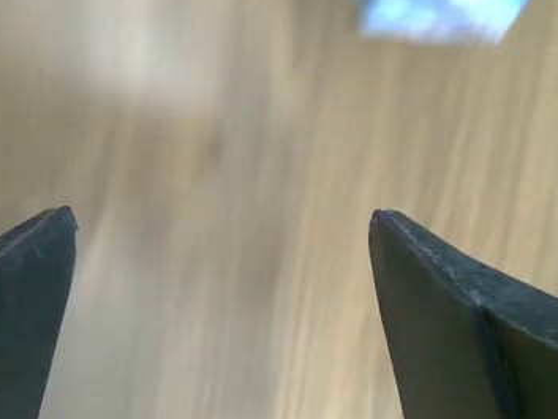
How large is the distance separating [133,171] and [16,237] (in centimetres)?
5.8

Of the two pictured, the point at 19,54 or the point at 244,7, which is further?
the point at 244,7

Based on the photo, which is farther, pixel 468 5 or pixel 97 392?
pixel 97 392

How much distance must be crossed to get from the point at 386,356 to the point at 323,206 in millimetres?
80

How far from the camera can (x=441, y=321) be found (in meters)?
0.101

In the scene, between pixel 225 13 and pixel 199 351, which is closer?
pixel 225 13

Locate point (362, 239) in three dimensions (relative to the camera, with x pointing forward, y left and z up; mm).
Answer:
(232, -31, -11)

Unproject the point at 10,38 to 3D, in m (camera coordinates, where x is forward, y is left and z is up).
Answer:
(0.146, 0.066, 0.042)

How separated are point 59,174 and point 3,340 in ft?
0.216

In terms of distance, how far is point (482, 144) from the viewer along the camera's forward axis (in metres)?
0.250

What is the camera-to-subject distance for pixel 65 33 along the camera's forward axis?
0.499ft

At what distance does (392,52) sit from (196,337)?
0.381 feet

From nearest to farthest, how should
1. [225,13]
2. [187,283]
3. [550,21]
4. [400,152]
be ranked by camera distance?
[225,13] → [187,283] → [400,152] → [550,21]

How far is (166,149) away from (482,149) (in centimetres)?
13.6

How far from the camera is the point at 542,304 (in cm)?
9.1

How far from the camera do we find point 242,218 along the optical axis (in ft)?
0.656

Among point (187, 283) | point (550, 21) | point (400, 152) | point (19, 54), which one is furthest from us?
point (550, 21)

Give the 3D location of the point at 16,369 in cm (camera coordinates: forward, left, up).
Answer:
(11.4, 4.8, -2.9)

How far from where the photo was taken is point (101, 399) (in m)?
0.194

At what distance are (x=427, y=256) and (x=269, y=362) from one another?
0.420 feet

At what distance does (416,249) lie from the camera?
115 millimetres

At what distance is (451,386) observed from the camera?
98 millimetres

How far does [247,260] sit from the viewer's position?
0.206m
